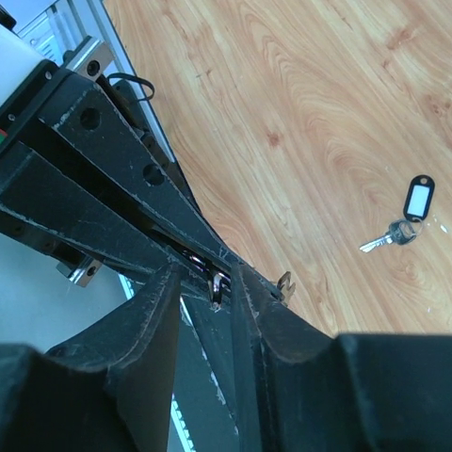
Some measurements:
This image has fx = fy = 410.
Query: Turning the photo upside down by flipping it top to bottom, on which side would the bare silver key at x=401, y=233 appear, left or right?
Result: Right
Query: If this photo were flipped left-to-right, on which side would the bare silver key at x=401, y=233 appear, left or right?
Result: Left
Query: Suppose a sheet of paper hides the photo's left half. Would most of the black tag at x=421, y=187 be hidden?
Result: No
